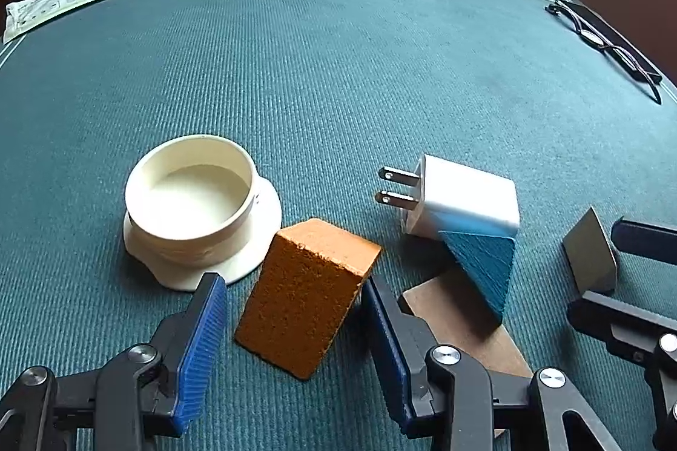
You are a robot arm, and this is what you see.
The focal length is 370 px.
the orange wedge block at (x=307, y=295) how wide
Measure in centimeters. 2.9 centimeters
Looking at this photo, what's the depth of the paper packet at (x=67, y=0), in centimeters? 30.5 centimeters
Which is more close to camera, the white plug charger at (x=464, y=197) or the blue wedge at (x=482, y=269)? The blue wedge
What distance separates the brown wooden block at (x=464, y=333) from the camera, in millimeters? 104 millimeters
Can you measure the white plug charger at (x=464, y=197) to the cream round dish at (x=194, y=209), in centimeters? 10.2 centimeters
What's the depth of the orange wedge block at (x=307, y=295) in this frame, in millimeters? 107 millimeters
